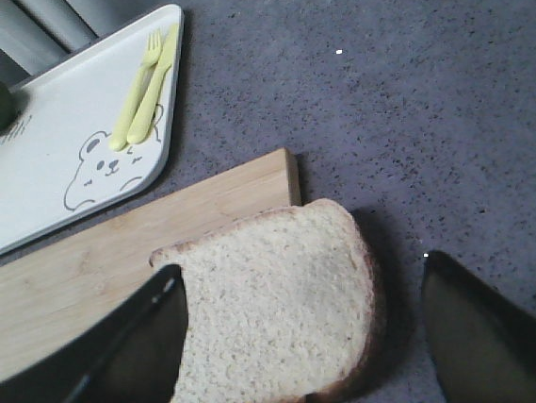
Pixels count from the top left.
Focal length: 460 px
The remaining forward travel before the fingers are even with the cutting board at (57, 290) is 19 cm.
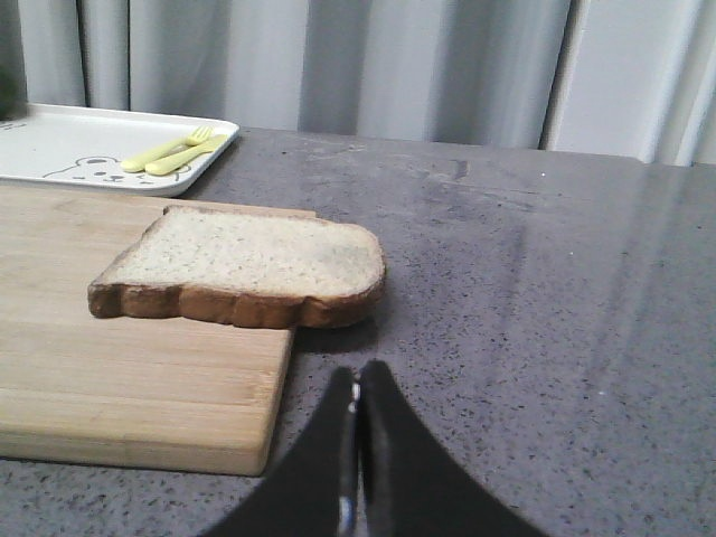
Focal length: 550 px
The remaining forward travel before the fingers are even with the cutting board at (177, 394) is 9 cm.
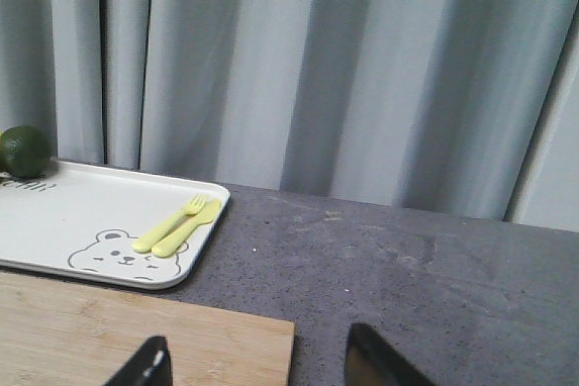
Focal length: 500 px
The remaining forward travel before the fingers are even with the cutting board at (23, 351) is 21 cm.
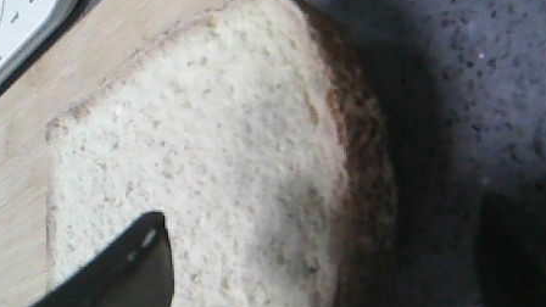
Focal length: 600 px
The remaining forward travel before the fingers are even with the bread is 4 cm.
